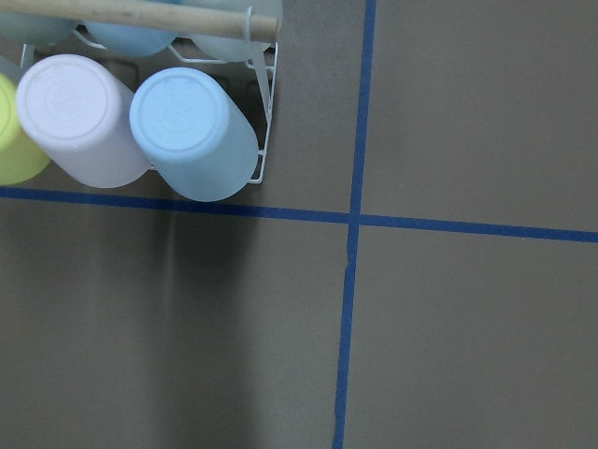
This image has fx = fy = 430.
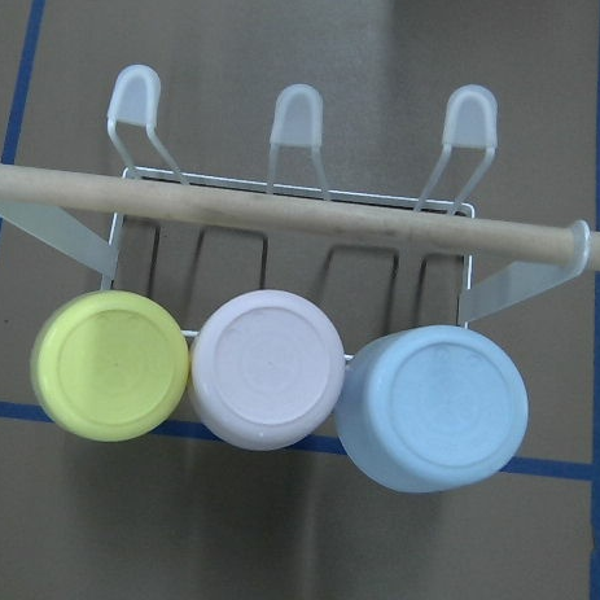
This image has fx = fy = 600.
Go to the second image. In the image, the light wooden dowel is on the left.
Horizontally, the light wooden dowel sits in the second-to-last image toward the left.
